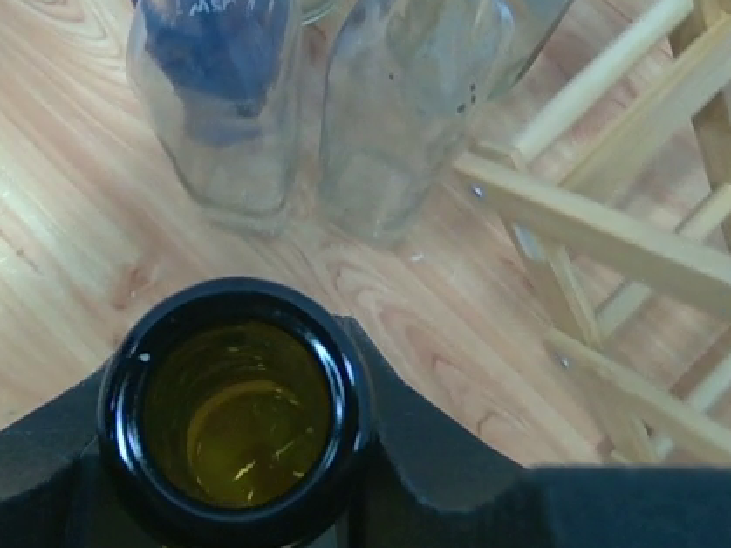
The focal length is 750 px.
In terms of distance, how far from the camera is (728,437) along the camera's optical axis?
0.921 ft

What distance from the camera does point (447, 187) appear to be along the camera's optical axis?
0.441 meters

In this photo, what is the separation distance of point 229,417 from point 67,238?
360 mm

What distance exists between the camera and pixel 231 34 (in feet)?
0.758

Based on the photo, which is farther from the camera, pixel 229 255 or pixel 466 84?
pixel 229 255

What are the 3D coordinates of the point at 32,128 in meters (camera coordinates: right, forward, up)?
(-0.199, 0.425, 0.087)

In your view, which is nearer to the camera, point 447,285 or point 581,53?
point 447,285

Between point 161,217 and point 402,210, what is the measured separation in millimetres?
146

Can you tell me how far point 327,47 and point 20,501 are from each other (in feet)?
1.454

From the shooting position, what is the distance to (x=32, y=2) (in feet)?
1.441

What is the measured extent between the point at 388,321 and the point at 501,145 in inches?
6.71

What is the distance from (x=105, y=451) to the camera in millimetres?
79

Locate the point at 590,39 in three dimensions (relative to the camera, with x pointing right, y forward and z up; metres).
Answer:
(0.135, 0.465, 0.143)

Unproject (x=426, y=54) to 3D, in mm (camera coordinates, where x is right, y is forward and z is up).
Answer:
(18, 225, 66)

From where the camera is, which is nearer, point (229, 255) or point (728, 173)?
point (728, 173)

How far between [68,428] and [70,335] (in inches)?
13.51

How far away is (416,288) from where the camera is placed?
427 millimetres

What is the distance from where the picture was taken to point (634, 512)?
0.035 metres

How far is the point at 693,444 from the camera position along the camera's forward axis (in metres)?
0.295

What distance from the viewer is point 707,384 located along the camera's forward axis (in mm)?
414

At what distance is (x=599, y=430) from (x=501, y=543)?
1.350 ft

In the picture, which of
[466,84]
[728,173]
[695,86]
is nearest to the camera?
[466,84]

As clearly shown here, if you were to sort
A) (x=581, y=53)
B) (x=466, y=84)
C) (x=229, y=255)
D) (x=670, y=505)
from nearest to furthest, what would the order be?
(x=670, y=505) < (x=466, y=84) < (x=229, y=255) < (x=581, y=53)
